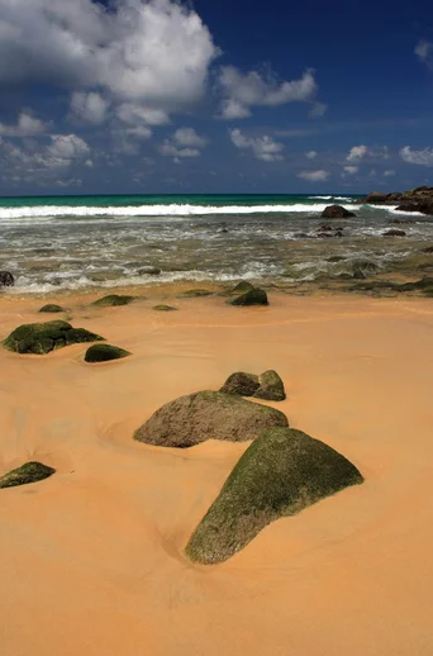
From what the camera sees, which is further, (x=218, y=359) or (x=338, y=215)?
(x=338, y=215)

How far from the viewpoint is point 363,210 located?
4397cm

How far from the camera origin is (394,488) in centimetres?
302

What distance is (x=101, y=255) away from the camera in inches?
632

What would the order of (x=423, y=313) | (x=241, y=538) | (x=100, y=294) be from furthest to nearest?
(x=100, y=294) > (x=423, y=313) > (x=241, y=538)

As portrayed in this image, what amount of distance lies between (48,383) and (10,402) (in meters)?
0.56

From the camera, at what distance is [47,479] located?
10.8 ft

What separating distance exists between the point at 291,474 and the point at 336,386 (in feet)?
6.28

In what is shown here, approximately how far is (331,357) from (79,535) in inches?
141

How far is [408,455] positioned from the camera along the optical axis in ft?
11.1

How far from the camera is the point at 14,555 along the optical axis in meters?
2.59

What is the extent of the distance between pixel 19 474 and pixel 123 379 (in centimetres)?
197

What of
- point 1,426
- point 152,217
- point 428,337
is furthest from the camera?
point 152,217

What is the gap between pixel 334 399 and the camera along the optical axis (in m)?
4.41

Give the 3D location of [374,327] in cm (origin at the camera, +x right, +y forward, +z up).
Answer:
(213, 695, 1)

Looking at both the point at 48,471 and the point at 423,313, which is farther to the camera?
the point at 423,313

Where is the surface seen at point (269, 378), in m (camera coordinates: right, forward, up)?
(0.47, 4.61, -0.45)

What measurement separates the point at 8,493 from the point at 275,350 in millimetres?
3555

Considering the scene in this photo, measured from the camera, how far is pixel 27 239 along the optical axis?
2176 centimetres

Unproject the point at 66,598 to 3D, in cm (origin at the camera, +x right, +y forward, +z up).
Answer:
(-67, 229, -120)

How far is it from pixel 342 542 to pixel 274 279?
9.24m

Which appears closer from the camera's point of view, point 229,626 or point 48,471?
point 229,626

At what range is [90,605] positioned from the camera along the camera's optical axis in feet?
7.33
